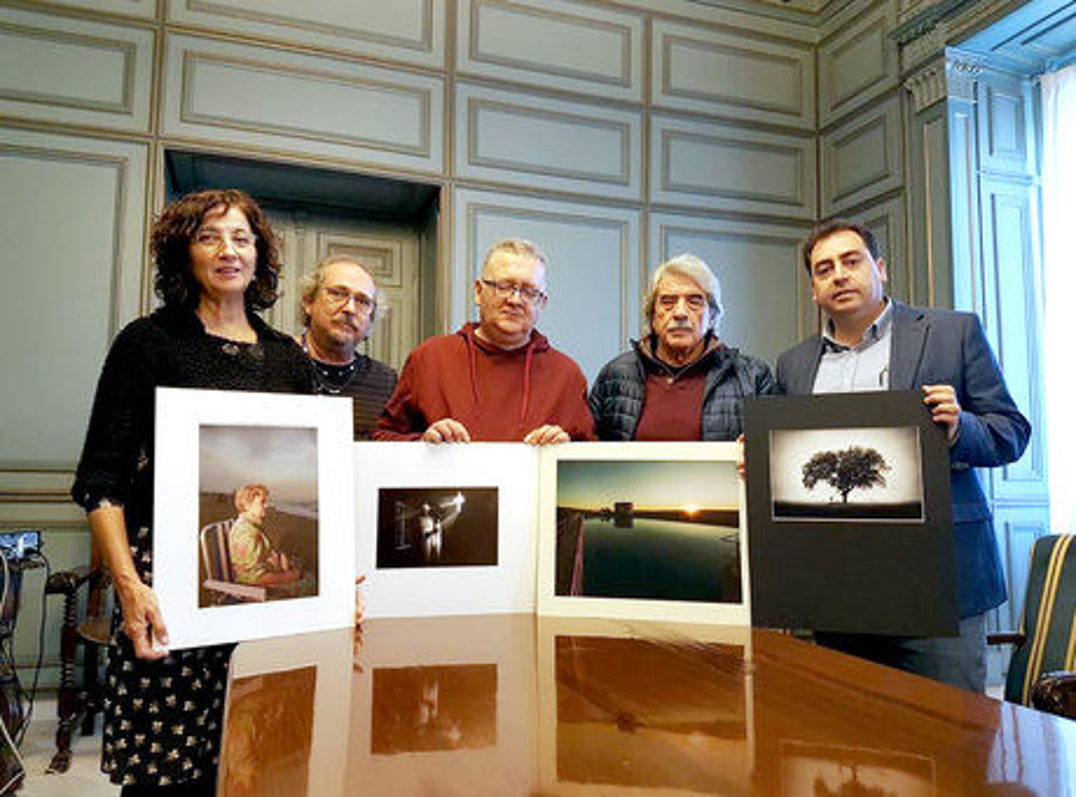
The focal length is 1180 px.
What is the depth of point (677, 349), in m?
3.049
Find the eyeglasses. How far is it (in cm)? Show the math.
Location: (515, 290)
Endpoints: (483, 283), (543, 297)
Apparent span = √((543 − 483)² + (297 − 283)²) = 62 px
Real span ≈ 15.3 cm
Distance from the camera = focal length × real span / apparent span = 1180 × 15.3 / 62 = 291.2 cm
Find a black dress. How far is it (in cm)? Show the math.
Location: (122, 473)
Endpoints: (150, 781), (178, 309)
Apparent span = √((178 − 150)² + (781 − 309)²) = 473 px
Real span ≈ 87.7 cm
Distance from the camera = focal length × real span / apparent span = 1180 × 87.7 / 473 = 218.8 cm
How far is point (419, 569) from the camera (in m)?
2.327
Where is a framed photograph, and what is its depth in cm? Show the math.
Location: (251, 515)
Endpoints: (251, 393), (253, 636)
Apparent span = √((253 − 251)² + (636 − 393)²) = 243 px
Real span ≈ 43.1 cm
Distance from the camera = focal length × real span / apparent span = 1180 × 43.1 / 243 = 209.3 cm
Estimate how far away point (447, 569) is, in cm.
234.0
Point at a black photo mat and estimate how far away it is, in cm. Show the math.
Location: (850, 515)
Endpoints: (815, 396), (883, 632)
Apparent span = √((883 − 815)² + (632 − 396)²) = 246 px
Real span ≈ 47.7 cm
Distance from the camera = focal length × real span / apparent span = 1180 × 47.7 / 246 = 228.8 cm
